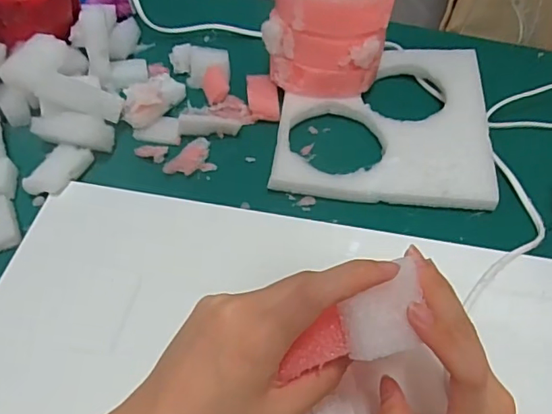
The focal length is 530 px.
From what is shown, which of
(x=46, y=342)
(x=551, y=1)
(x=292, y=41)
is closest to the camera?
(x=46, y=342)

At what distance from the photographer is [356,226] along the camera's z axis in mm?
395

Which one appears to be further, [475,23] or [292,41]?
[475,23]

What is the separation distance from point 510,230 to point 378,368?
0.16m

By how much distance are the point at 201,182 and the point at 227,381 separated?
0.750ft

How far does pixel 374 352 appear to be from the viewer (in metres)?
0.22

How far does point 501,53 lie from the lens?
0.54 m

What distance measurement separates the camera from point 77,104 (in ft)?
1.42

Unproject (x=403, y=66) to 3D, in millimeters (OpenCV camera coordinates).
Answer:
(121, -132, 504)

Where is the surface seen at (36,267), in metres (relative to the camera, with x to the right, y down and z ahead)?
(-0.163, 0.042, 0.373)

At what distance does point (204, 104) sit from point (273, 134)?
7.4 cm

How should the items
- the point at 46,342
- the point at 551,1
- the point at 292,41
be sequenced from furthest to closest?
the point at 551,1 > the point at 292,41 > the point at 46,342

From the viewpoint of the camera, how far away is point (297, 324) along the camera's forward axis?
21.9 cm

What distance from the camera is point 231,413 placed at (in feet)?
0.76

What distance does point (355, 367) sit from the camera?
322 mm

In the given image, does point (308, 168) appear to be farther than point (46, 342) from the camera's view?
Yes

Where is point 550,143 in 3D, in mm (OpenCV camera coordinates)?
(247, -58, 468)

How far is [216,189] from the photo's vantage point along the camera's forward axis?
42.9cm

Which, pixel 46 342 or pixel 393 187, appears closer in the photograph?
pixel 46 342

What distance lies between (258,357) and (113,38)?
1.305 ft

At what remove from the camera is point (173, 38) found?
0.55m

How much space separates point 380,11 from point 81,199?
27.2 centimetres

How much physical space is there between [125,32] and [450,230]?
14.06 inches
